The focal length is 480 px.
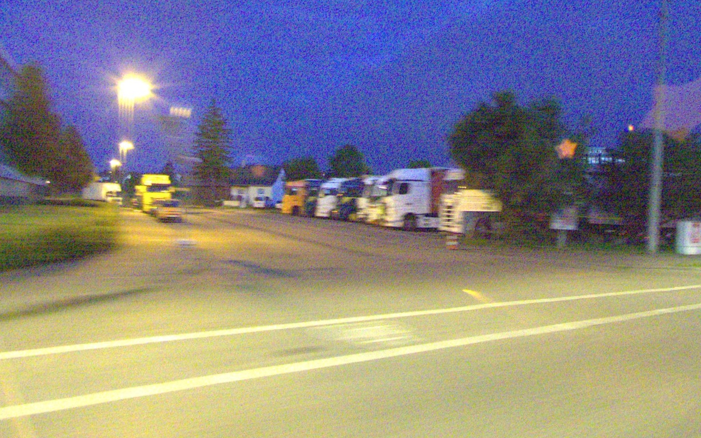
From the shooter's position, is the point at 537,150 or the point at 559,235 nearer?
the point at 537,150

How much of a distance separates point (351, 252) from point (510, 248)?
7412 mm

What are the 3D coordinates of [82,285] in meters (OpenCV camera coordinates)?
(-4.67, 1.11, 8.61)

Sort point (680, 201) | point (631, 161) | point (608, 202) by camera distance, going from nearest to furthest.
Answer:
point (680, 201), point (631, 161), point (608, 202)

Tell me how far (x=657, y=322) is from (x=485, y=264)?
25.1 ft

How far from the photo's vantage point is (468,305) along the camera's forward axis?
8378 mm

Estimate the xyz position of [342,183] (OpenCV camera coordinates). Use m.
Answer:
(-0.70, -2.93, 42.08)

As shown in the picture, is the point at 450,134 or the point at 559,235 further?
the point at 559,235

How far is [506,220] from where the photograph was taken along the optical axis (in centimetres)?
2639

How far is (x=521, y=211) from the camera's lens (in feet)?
70.5

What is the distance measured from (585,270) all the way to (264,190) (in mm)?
66788

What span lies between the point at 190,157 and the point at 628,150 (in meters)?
21.8

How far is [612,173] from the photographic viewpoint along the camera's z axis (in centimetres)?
2667

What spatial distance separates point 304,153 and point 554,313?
54.1 metres

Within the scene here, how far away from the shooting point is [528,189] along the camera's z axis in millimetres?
19652

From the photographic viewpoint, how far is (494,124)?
20824mm

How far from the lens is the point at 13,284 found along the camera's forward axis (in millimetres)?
8626

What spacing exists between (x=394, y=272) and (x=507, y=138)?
12.8 metres

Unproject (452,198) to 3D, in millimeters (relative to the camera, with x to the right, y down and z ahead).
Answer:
(5666, -1123, 26651)

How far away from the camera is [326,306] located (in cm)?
807

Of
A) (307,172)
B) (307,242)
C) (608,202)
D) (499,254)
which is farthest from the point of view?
(307,172)

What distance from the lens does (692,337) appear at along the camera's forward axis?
6216mm

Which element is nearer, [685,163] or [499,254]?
[499,254]
